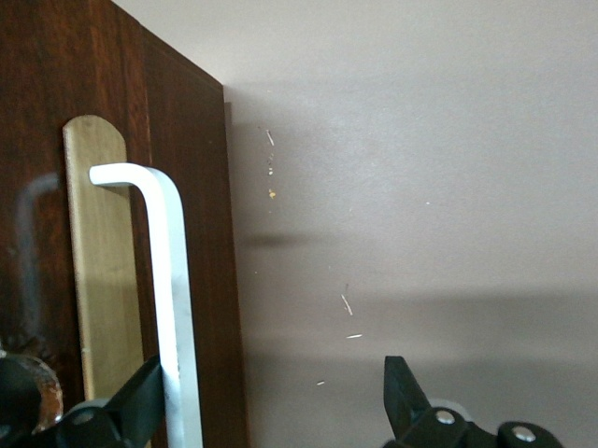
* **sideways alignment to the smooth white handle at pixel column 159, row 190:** left 1.7 in
